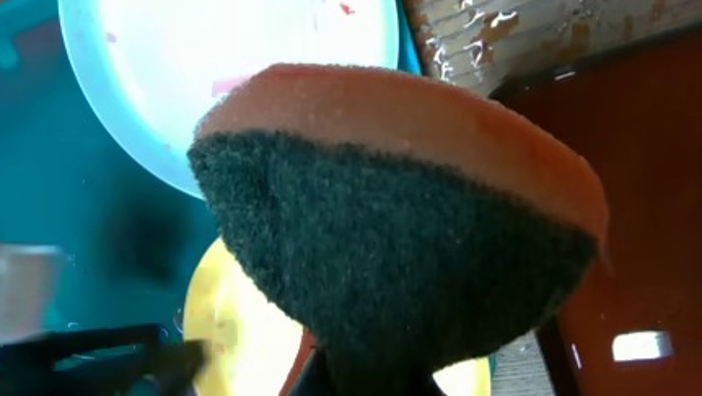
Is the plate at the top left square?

No, it's round

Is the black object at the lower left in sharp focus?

No, it is blurry.

100 millimeters: is the sponge near (401, 235) farther than that from the camera? True or false?

False

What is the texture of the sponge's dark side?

Rough and fuzzy

If I'm looking through this camera, how far away is pixel (13, 39)? Roughly is fine.

Approximately 338 millimeters

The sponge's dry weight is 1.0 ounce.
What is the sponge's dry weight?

The sponge's dry weight is 1.0 ounce.

